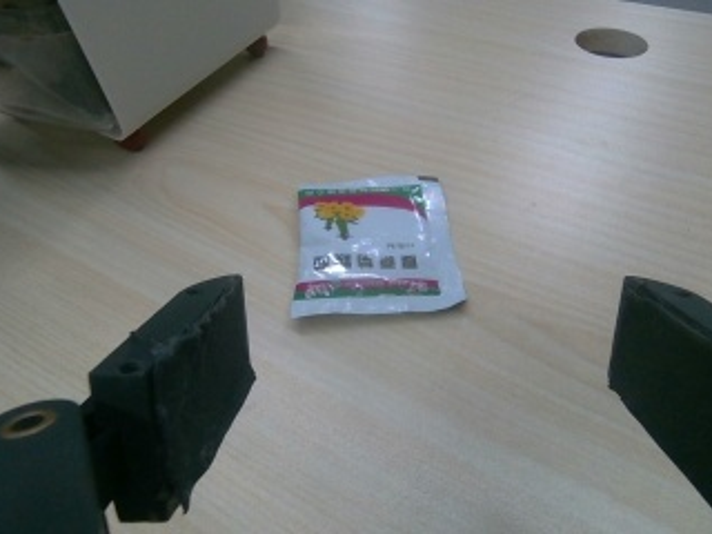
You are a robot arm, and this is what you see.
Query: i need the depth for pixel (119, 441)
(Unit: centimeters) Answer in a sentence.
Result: Looking through the camera, pixel (119, 441) is about 6.6 cm away.
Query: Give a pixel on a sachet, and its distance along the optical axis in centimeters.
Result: (377, 245), 20.5 cm
